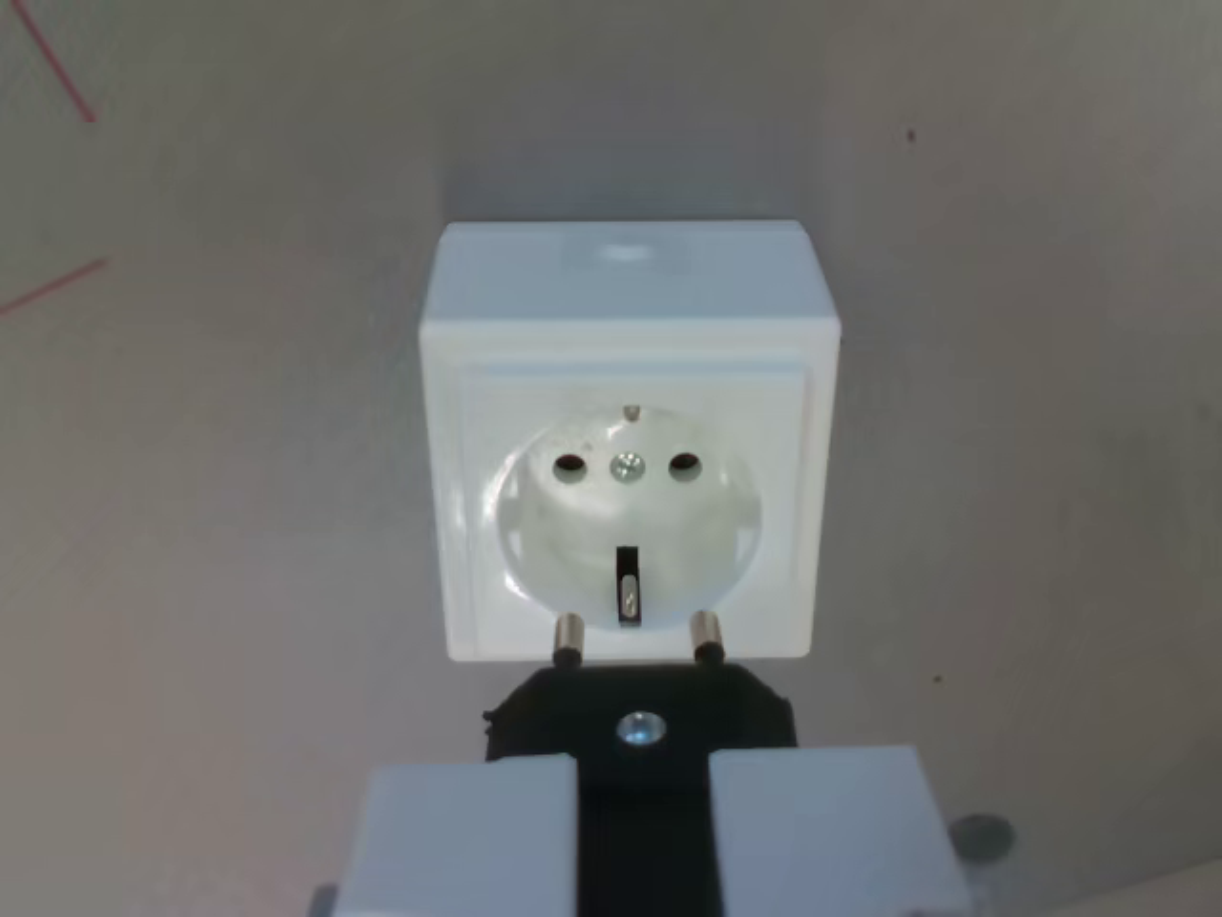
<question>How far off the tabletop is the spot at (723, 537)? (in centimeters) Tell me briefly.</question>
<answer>Relative to the tabletop, the height of the spot at (723, 537) is 4 cm.</answer>
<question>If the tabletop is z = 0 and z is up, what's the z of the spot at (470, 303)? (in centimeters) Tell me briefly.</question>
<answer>Relative to the tabletop, the height of the spot at (470, 303) is 4 cm.</answer>
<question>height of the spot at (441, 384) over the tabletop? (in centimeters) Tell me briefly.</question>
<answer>Relative to the tabletop, the height of the spot at (441, 384) is 5 cm.</answer>
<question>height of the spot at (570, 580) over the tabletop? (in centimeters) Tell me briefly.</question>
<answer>The spot at (570, 580) is 4 cm above the tabletop.</answer>
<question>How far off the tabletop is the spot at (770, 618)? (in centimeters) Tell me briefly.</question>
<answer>Relative to the tabletop, the height of the spot at (770, 618) is 5 cm.</answer>
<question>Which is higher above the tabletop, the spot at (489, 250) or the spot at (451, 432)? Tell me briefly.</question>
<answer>Of the spot at (489, 250) and the spot at (451, 432), the spot at (451, 432) is higher.</answer>
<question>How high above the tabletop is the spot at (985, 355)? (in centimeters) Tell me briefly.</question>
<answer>Relative to the tabletop, the height of the spot at (985, 355) is 0 cm.</answer>
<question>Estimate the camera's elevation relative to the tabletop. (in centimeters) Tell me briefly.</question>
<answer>The camera is 20 cm above the tabletop.</answer>
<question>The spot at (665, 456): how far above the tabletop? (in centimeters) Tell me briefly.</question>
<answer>The spot at (665, 456) is 3 cm above the tabletop.</answer>
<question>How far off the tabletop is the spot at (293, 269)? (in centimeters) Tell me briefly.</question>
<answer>Relative to the tabletop, the height of the spot at (293, 269) is 0 cm.</answer>
